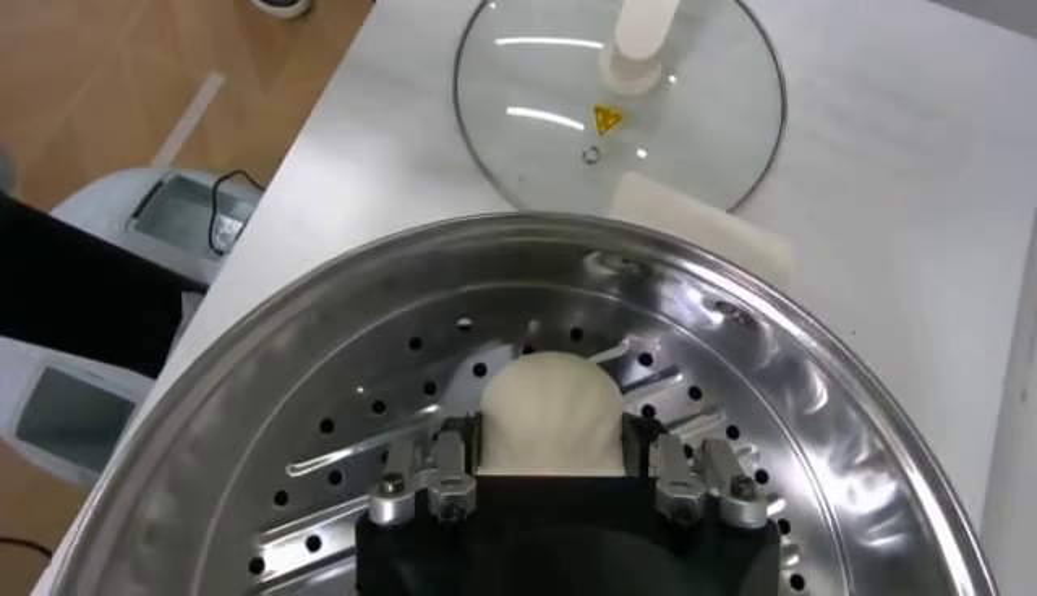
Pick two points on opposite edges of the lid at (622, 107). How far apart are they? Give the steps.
Actual span ≈ 28.1 cm
Opposite edges: (456, 107), (785, 107)
Apparent span = 785 - 456 = 329 px
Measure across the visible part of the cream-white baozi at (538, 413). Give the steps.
Actual span ≈ 6.2 cm
Opposite edges: (482, 413), (621, 413)
Apparent span = 621 - 482 = 139 px
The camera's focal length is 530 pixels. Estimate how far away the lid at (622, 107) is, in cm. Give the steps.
Depth = focal length · actual span / apparent span = 530 · 28.1 / 329 = 45.3 cm
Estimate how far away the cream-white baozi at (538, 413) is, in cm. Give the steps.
Depth = focal length · actual span / apparent span = 530 · 6.2 / 139 = 23.6 cm
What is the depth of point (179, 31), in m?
1.296
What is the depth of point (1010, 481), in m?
0.390
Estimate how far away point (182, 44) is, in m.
1.289
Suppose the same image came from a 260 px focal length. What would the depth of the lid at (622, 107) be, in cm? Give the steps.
Depth = focal length · actual span / apparent span = 260 · 28.1 / 329 = 22.2 cm
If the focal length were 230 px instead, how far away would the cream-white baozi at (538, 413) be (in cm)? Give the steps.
Depth = focal length · actual span / apparent span = 230 · 6.2 / 139 = 10.3 cm
